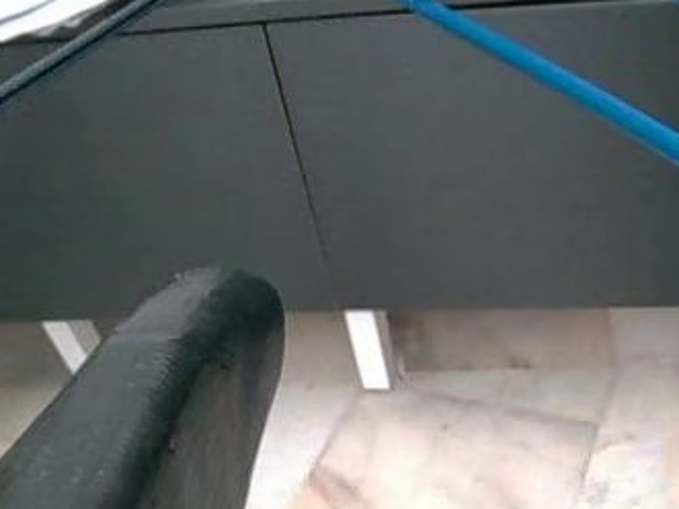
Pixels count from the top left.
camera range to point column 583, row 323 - 108.9 cm
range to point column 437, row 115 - 70.6 cm
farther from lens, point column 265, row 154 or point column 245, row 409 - point column 265, row 154
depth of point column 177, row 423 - 7.0 cm
